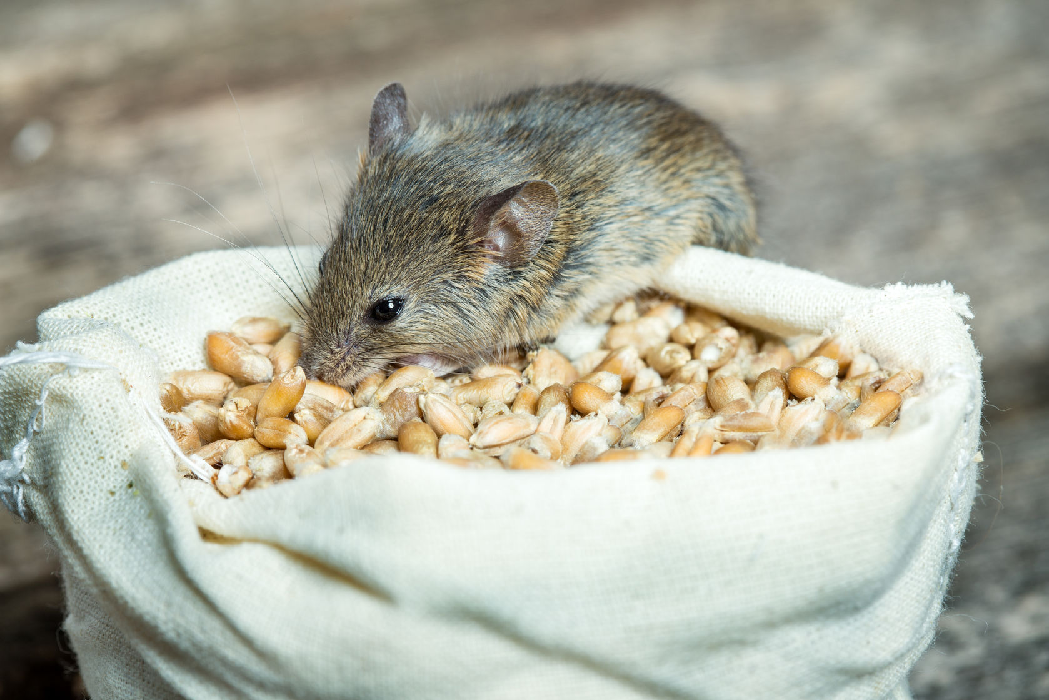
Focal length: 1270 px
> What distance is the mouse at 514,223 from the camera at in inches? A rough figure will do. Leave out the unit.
6
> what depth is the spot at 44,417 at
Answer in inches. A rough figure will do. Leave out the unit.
5
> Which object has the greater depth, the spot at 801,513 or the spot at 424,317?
spot at 424,317
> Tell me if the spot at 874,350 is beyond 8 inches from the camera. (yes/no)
No.
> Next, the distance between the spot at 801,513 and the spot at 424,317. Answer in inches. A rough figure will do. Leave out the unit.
2
